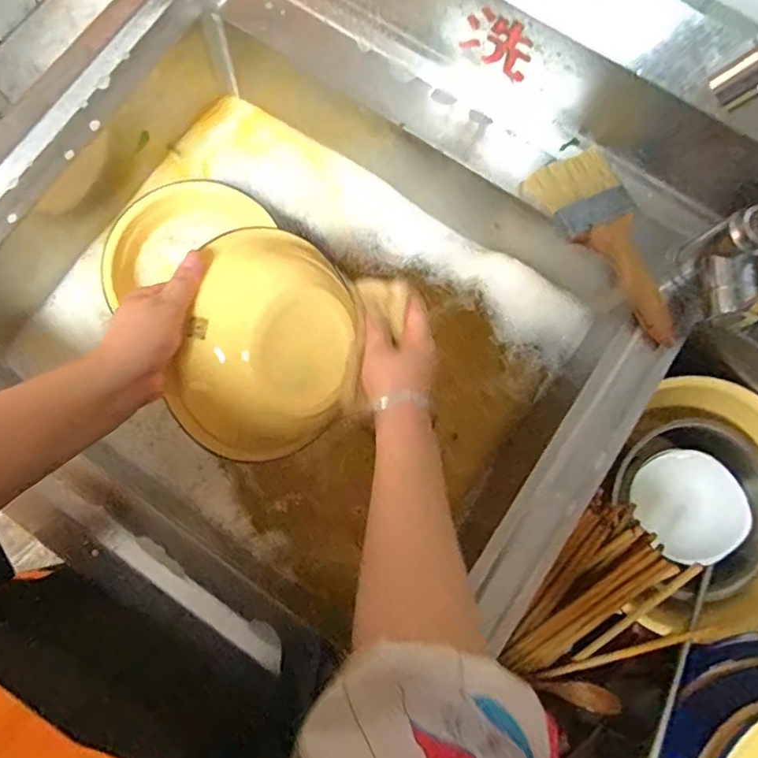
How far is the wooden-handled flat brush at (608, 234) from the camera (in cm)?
47.4
